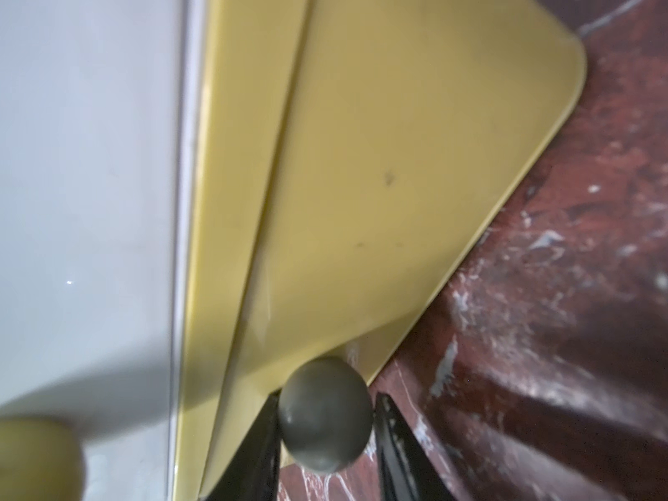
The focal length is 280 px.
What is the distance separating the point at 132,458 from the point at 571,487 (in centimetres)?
13.2

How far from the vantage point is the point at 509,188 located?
0.238 feet

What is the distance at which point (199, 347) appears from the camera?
7.3 centimetres

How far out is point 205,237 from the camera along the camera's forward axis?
5.2cm

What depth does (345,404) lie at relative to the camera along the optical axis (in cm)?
8.7

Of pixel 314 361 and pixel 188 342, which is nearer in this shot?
pixel 188 342

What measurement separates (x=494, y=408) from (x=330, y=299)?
53mm

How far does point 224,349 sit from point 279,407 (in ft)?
0.082

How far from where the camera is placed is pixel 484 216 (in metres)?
0.077

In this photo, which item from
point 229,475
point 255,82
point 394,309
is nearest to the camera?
point 255,82

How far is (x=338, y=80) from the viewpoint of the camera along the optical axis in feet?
0.146

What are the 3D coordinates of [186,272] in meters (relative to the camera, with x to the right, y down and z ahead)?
(-0.031, 0.004, 0.058)

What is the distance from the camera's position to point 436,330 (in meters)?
0.095

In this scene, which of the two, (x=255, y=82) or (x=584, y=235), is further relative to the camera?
(x=584, y=235)

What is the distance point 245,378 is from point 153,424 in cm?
3.4

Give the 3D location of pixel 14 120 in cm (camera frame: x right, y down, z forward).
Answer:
(-4.3, -1.6, 3.7)

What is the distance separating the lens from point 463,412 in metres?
0.087

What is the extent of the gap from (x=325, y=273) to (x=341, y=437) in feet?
0.160

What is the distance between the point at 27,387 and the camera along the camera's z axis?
0.064 meters

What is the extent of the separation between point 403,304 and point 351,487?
0.333ft

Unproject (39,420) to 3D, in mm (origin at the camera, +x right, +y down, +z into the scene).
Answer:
(-74, 40, 69)

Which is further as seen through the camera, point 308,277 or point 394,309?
point 394,309

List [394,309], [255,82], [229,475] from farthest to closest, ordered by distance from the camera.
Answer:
[394,309] → [229,475] → [255,82]
